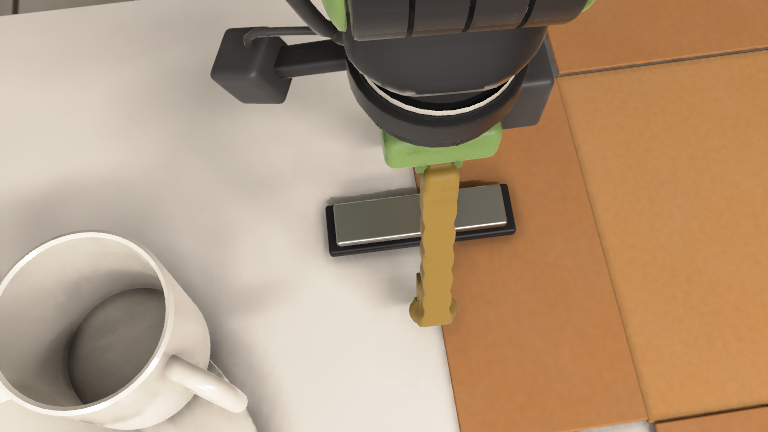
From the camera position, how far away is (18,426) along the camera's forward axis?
17.03 inches

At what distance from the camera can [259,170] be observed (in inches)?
19.62

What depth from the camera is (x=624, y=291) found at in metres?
0.462

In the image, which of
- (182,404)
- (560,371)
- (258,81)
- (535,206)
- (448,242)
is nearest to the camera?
(258,81)

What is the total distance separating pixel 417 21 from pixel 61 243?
0.245m

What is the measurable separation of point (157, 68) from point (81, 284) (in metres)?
0.187

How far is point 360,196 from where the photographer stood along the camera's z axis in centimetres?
49.1

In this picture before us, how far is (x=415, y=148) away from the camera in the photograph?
29.0 centimetres

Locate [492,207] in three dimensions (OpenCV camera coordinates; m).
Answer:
(0.068, -0.005, 0.465)

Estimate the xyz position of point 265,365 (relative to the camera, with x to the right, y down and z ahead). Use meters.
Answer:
(-0.072, 0.091, 0.450)

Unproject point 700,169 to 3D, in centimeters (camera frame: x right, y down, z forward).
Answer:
(21.1, -3.1, 49.2)

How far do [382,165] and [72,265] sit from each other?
0.206m

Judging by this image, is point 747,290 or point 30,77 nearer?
point 747,290

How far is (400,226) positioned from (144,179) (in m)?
0.178

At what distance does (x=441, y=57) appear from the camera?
0.244m

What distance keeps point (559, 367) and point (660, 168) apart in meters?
0.154

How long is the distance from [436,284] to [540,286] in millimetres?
103

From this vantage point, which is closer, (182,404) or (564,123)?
(182,404)

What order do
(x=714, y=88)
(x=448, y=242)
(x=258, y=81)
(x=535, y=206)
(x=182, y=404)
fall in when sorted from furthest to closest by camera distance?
(x=714, y=88), (x=535, y=206), (x=182, y=404), (x=448, y=242), (x=258, y=81)

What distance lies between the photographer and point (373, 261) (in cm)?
47.4

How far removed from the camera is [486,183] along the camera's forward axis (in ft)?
1.603

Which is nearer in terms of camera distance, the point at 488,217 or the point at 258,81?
the point at 258,81

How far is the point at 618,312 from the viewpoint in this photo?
45.4 centimetres
